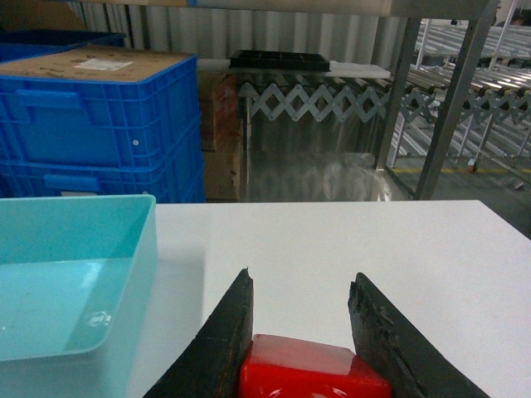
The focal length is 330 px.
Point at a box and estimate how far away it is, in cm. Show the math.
Location: (218, 97)
Edges: (216, 74), (220, 144)
Size in the image = √((220 − 216)² + (144 − 74)²) = 70 px
True size ≈ 21.8 cm
Distance = focal length × true size ÷ size in the image = 330 × 21.8 ÷ 70 = 102.8 cm
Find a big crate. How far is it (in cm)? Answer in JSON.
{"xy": [168, 180], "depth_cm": 72.0}
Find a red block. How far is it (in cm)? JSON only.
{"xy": [283, 366], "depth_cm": 6.9}
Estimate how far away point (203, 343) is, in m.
0.070
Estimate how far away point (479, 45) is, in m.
0.846
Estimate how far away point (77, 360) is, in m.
0.240
